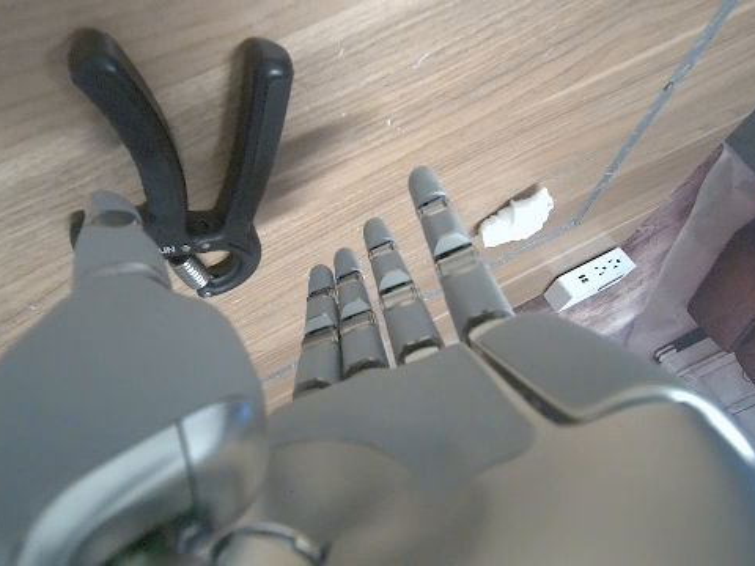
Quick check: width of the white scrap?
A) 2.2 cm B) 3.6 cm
B) 3.6 cm
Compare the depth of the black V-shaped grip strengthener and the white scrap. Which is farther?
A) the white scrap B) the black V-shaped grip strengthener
A) the white scrap
